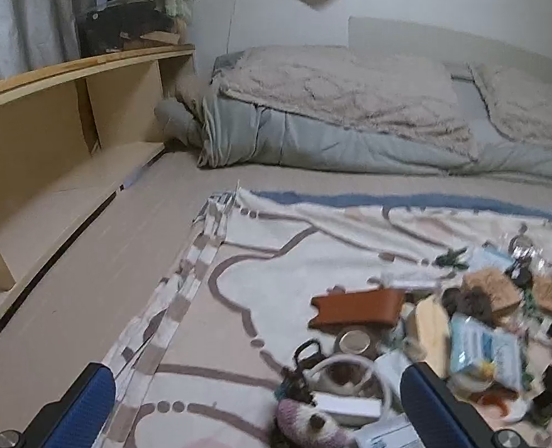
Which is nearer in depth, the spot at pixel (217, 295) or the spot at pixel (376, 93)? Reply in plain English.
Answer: In this photo, of the spot at pixel (217, 295) and the spot at pixel (376, 93), the one closer to the camera is the spot at pixel (217, 295).
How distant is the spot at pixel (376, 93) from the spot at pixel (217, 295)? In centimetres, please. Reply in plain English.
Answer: The straight-line distance between the spot at pixel (217, 295) and the spot at pixel (376, 93) is 70.9 centimeters.
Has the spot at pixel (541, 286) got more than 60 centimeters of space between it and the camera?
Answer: no
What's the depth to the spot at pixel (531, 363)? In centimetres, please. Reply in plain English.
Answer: Seen from the camera, the spot at pixel (531, 363) lies at a depth of 28.9 centimeters.
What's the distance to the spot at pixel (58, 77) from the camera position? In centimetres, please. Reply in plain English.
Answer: The spot at pixel (58, 77) is at a depth of 46.0 centimeters.
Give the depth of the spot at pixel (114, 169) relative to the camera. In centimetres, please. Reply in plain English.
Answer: The spot at pixel (114, 169) has a depth from the camera of 76.7 centimeters.
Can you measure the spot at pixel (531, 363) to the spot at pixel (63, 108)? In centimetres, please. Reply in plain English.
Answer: The spot at pixel (63, 108) lies at a distance from the spot at pixel (531, 363) of about 111.9 centimeters.
